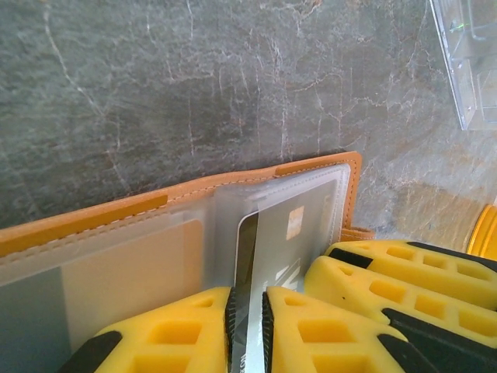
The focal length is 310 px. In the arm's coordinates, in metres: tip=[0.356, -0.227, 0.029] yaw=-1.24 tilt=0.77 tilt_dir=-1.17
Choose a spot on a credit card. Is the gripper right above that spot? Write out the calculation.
Credit card: at (289, 245)
Spot straight below the gripper: (245, 297)
Gap right in the image: about 0.023 m
Gap up in the image: about 0.008 m
Image right, in the arm's axes = (cos(yaw), sin(yaw)) = (cos(-1.24), sin(-1.24)) = (0.325, -0.946)
Image up, in the arm's axes = (-sin(yaw), cos(yaw)) = (0.946, 0.325)
Move = gap right * image right + gap up * image up = 0.023 * (0.325, -0.946) + 0.008 * (0.946, 0.325) = (0.015, -0.019) m
Target = tip + move = (0.356, -0.227) + (0.015, -0.019) = (0.371, -0.246) m
Length of the move = sqrt(0.015^2 + (-0.019)^2) = 0.024 m
Lined up (within 0.02 m)? 0.024 >= 0.02, so no
